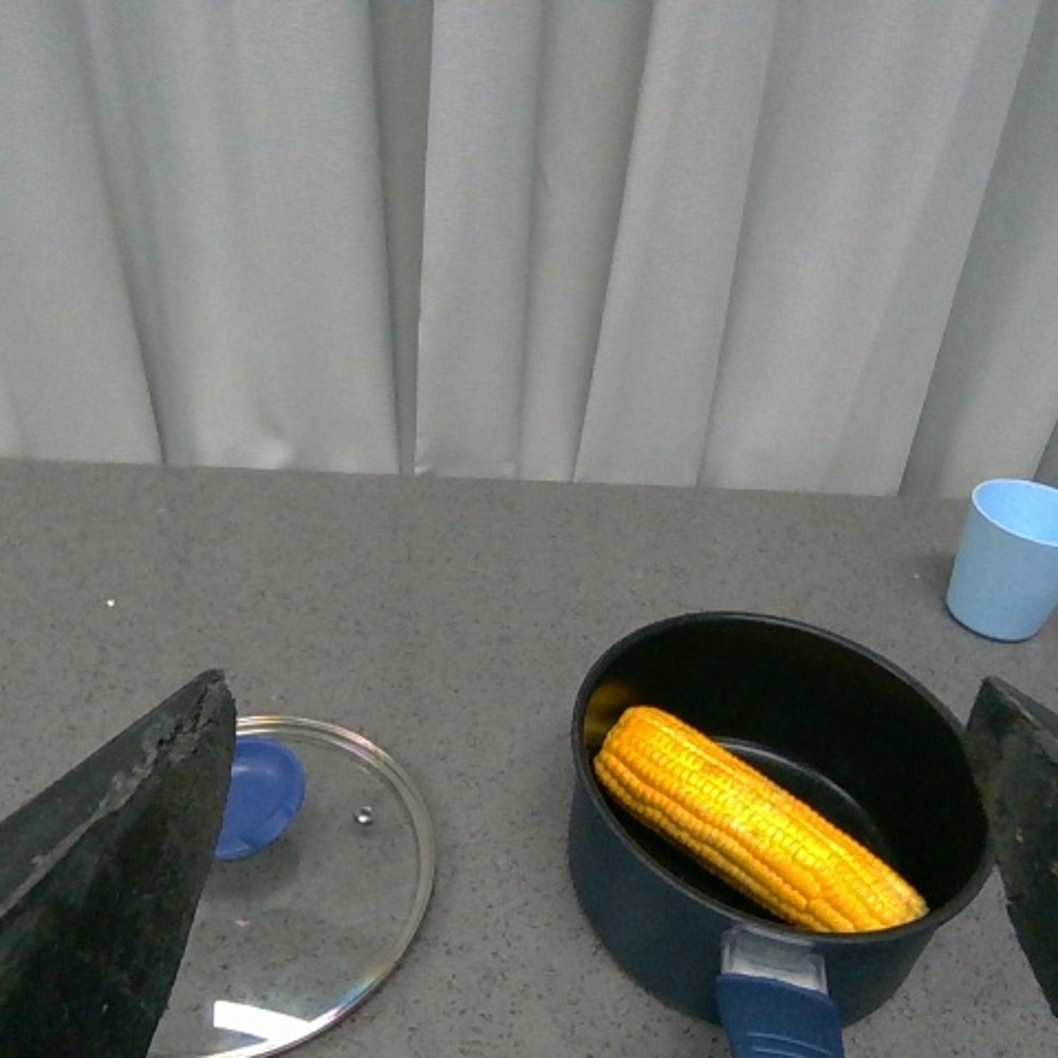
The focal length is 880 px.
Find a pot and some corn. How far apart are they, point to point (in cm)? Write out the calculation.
Pot: pixel (790, 695), depth ≈ 44.0 cm
Corn: pixel (682, 783), depth ≈ 37.1 cm
Gap across the image ≈ 7.2 cm
Depth gap = 44.0 - 37.1 = 6.9 cm
Total distance = √(gap across the image² + depth gap²) = √(7.2² + 6.9²) = 10.0 cm
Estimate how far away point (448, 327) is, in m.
0.610
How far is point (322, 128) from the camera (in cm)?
54.3
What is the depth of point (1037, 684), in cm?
54.0
